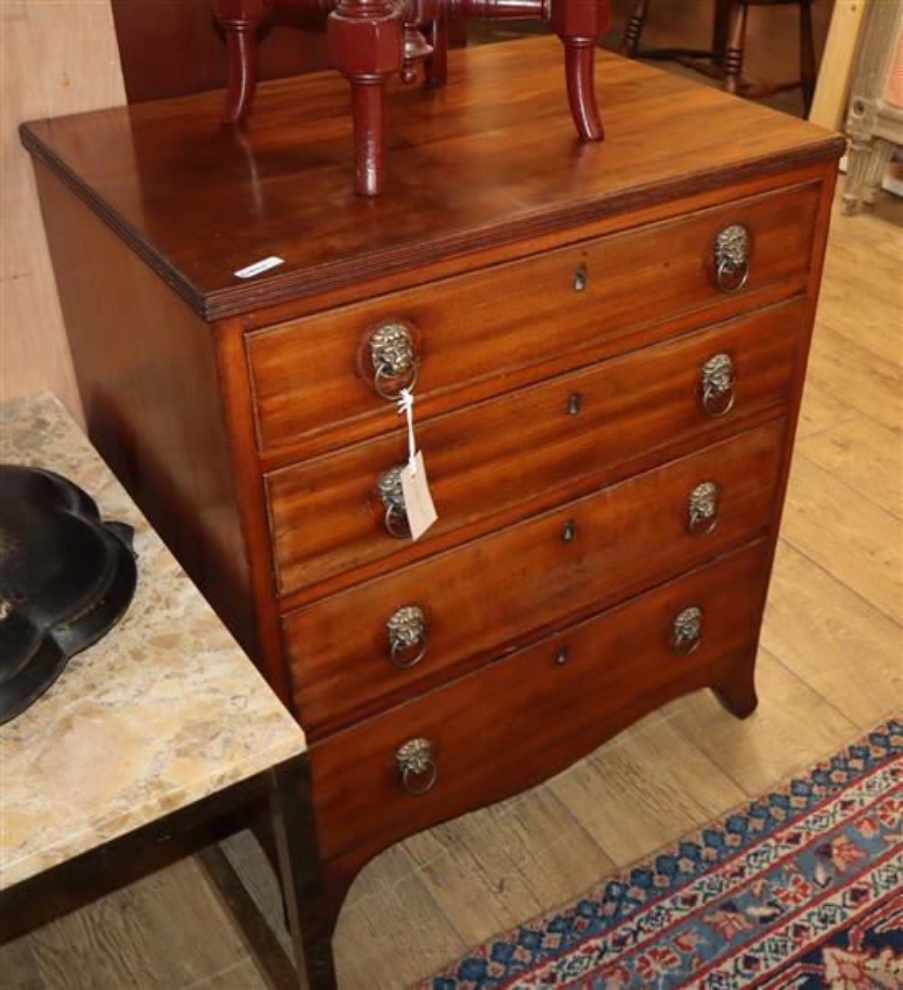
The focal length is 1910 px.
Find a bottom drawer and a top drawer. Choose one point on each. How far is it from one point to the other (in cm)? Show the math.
Bottom drawer: pixel (534, 708), depth ≈ 216.0 cm
Top drawer: pixel (519, 317), depth ≈ 183.3 cm
Offset across the image ≈ 41.1 cm
Depth offset = 216.0 - 183.3 = 32.7 cm
Total distance = √(offset across the image² + depth offset²) = √(41.1² + 32.7²) = 52.5 cm
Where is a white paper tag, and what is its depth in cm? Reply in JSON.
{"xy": [417, 498], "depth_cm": 183.8}
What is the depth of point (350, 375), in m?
1.749
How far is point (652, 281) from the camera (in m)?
1.908
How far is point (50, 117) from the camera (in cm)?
200.2
